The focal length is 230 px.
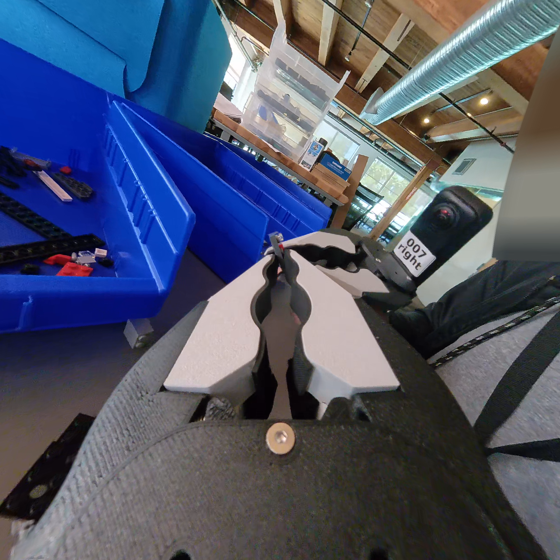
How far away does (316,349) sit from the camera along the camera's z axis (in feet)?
0.244

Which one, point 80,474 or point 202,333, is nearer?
point 80,474

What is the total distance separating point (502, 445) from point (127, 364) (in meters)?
0.272

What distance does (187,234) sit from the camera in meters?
0.148

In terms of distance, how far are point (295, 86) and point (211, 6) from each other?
4.058 feet

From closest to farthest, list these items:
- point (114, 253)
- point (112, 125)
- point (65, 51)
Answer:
point (114, 253) → point (112, 125) → point (65, 51)

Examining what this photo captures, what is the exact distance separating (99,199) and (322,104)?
1.489 metres

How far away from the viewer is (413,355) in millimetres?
73

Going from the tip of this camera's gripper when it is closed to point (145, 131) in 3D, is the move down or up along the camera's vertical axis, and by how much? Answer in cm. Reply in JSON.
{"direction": "up", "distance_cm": 16.2}

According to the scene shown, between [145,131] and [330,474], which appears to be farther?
[145,131]

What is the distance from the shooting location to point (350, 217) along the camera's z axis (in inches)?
79.91

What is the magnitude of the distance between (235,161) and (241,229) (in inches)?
10.94

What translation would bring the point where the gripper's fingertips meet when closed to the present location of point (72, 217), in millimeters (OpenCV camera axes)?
(-208, -46, 82)

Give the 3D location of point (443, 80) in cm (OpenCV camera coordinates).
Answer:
(187.2, -229.3, 269.5)

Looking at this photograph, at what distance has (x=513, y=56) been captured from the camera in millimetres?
2470

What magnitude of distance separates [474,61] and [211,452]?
3510mm

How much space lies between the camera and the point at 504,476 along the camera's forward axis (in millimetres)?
160

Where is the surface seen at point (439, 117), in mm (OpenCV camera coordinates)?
(3369, -3437, 4966)

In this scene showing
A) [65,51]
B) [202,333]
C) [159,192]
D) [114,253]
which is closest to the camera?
[202,333]

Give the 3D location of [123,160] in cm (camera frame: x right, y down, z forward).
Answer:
(-14.6, -11.2, 22.0)

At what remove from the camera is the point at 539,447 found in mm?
149

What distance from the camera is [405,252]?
0.244 meters

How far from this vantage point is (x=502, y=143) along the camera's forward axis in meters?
3.716

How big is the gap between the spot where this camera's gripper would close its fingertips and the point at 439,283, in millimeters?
4902

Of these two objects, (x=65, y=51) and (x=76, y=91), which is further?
(x=65, y=51)

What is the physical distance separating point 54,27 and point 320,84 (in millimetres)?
1357

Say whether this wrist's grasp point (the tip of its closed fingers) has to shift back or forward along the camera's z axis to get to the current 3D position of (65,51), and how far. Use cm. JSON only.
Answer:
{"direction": "forward", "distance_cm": 16.2}
